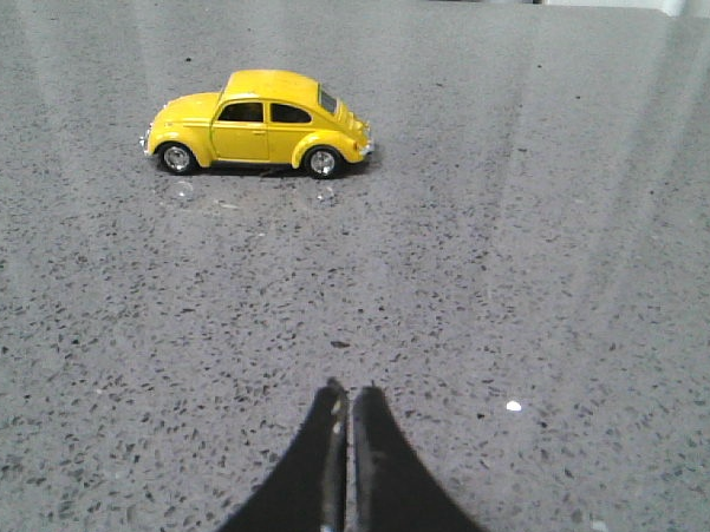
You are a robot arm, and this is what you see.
How far do I need to slide sideways to line up with the yellow beetle?
Options: right: 1.3 inches | left: 1.3 inches
left: 1.3 inches
